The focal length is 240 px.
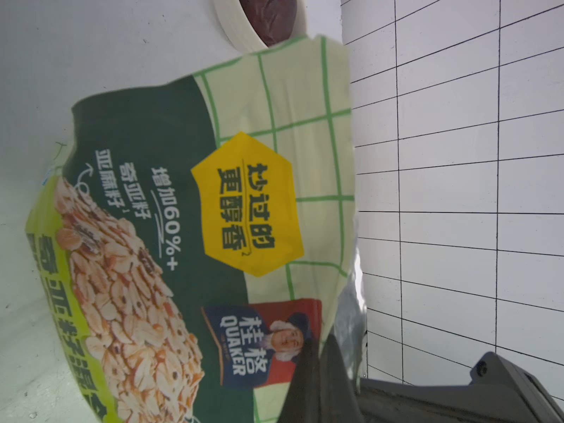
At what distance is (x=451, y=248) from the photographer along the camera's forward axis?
0.418 m

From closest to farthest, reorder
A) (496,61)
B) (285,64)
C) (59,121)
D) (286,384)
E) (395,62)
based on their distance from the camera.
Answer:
(285,64)
(286,384)
(59,121)
(496,61)
(395,62)

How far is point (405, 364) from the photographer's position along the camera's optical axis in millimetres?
501

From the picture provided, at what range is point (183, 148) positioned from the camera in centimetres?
9.2

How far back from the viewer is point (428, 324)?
0.460 meters

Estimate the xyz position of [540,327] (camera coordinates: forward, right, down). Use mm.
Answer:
(341, 420, 177)

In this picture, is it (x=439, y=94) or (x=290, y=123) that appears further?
(x=439, y=94)

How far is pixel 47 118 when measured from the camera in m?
0.179

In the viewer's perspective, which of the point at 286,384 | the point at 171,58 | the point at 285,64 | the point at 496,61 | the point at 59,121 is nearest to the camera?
the point at 285,64

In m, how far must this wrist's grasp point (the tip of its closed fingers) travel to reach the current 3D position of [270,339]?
0.015

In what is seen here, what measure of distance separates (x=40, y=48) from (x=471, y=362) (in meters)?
0.678

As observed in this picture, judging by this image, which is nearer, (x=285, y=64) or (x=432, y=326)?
(x=285, y=64)

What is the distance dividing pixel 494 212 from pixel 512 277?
0.107 m

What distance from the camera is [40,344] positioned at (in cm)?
17.9

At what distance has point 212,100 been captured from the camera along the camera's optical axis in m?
0.085

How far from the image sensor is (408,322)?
488mm

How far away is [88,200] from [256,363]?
0.095 m

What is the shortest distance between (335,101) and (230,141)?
3.8cm

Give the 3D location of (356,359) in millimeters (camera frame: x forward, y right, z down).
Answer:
(110, 36, 66)

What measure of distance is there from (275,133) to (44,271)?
0.452 ft

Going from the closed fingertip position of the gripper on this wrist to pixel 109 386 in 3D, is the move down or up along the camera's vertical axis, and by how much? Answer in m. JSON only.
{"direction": "down", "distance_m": 0.034}

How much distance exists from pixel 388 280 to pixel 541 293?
0.808 ft

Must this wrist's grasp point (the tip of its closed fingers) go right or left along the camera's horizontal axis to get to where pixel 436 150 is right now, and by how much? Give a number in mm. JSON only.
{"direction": "right", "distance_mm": 282}

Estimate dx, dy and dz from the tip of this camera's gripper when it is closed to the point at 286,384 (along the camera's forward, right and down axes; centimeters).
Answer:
(0.1, -0.8, 1.5)

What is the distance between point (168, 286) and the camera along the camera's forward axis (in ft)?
0.351

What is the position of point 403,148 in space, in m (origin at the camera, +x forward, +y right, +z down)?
(0.457, 0.247, -0.120)

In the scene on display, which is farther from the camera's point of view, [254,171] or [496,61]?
[496,61]
